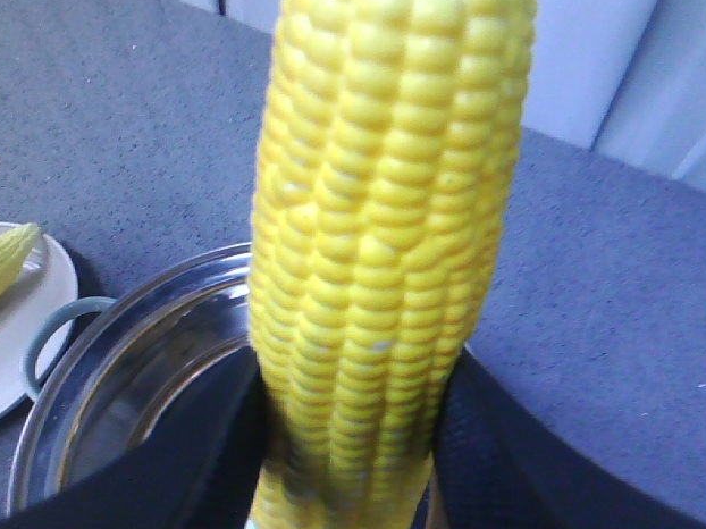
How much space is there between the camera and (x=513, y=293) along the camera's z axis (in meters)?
0.473

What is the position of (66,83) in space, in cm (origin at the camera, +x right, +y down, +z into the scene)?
(-33.5, -21.2, 65.9)

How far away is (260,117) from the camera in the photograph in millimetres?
609

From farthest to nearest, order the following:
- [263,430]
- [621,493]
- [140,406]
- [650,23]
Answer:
[650,23], [140,406], [263,430], [621,493]

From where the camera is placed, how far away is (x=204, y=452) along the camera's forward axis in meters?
0.077

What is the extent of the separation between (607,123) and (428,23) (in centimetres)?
53.0

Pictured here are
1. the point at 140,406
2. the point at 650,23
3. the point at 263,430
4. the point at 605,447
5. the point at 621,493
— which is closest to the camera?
the point at 621,493

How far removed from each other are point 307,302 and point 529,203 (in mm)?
470

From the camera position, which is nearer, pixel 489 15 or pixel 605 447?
pixel 489 15

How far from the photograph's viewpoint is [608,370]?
1.418ft

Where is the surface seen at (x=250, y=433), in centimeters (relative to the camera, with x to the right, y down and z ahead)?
(-1.8, 2.9, 9.7)

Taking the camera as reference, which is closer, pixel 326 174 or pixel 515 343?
pixel 326 174

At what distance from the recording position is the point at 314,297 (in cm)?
9.1

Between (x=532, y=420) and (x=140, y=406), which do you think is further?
(x=140, y=406)

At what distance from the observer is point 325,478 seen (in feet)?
0.357

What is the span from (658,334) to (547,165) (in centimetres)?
19.0

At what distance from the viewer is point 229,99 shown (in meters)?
0.627

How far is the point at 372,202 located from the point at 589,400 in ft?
1.292

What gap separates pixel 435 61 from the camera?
2.91 inches

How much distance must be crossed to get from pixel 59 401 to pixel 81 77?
1.606 ft

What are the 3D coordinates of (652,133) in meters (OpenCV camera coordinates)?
(0.275, -0.121, 0.519)

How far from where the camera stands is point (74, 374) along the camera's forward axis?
0.316 m

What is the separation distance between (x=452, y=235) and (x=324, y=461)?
0.038 m
